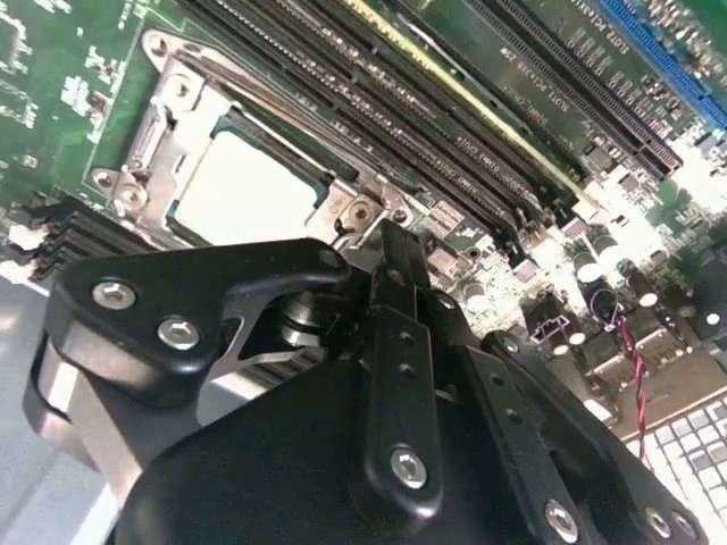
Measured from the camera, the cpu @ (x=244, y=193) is 0.156 metres away.
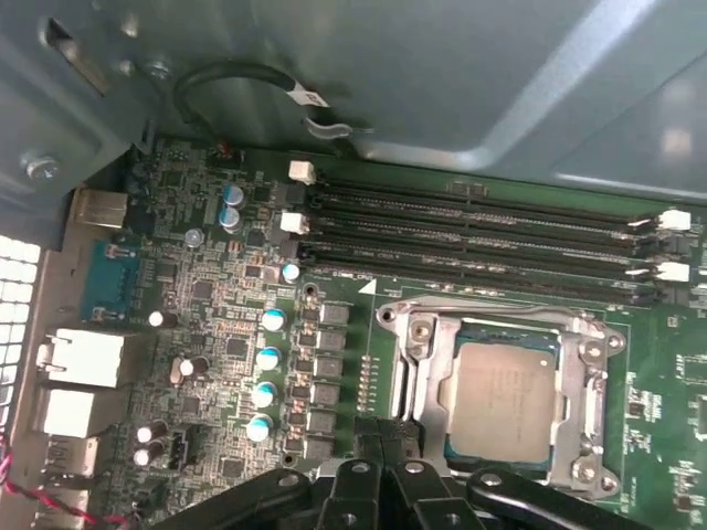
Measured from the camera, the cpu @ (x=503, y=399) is 0.169 metres away.
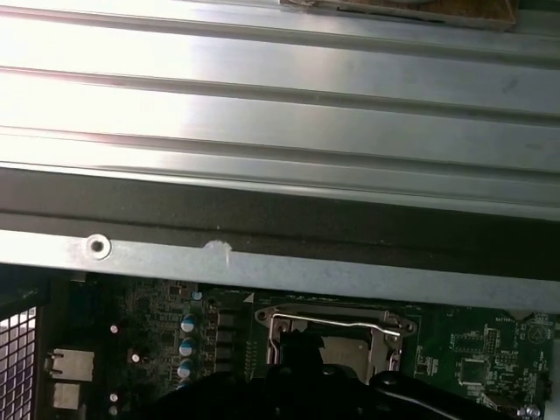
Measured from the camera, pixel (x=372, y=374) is 0.216 metres away.
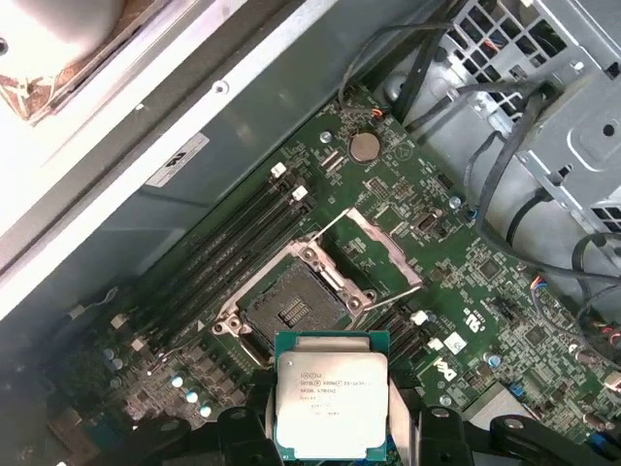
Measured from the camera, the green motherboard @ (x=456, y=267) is 0.273 metres away.
